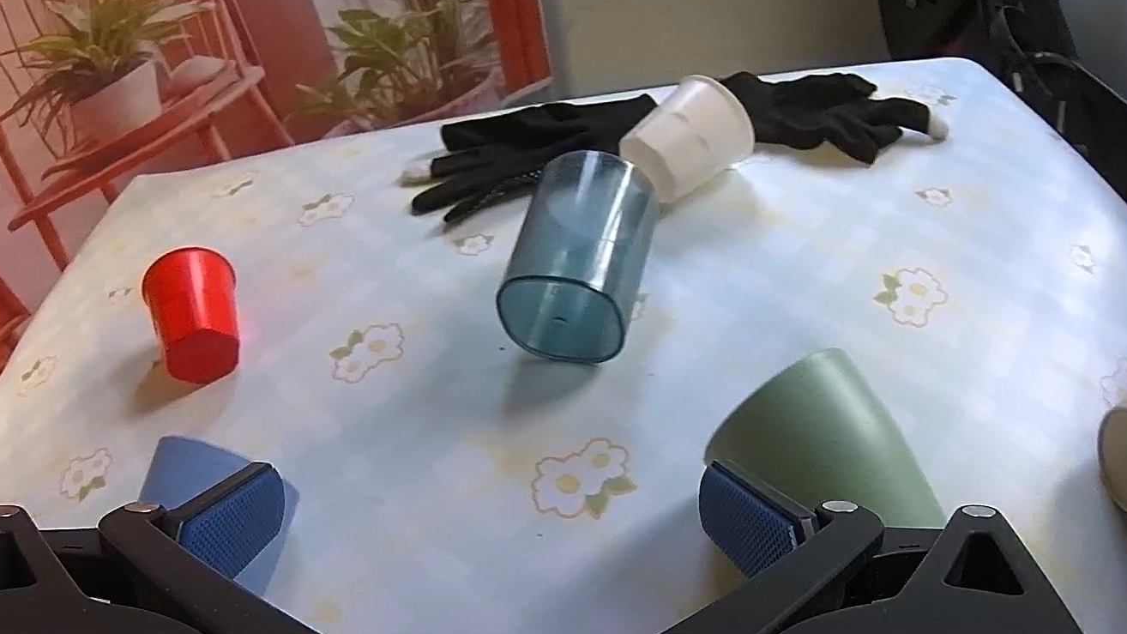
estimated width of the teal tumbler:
6.2 cm.
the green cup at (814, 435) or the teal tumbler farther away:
The teal tumbler.
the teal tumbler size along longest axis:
11.0 cm.
